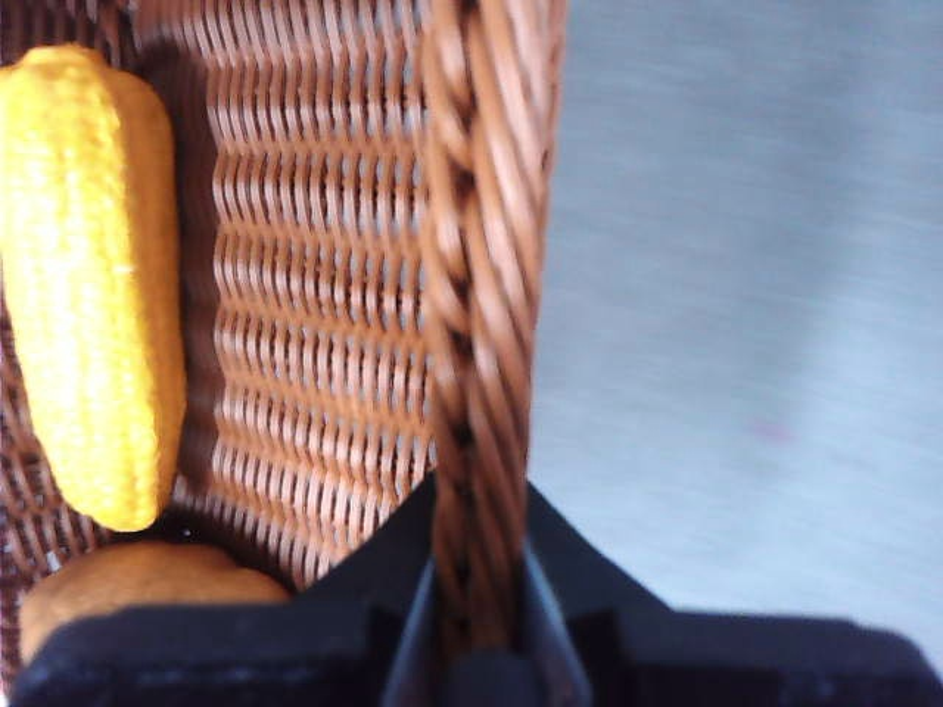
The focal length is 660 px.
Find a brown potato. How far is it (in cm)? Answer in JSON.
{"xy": [106, 581], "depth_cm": 19.4}
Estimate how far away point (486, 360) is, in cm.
9.1
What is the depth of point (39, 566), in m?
0.227
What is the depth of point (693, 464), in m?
0.330
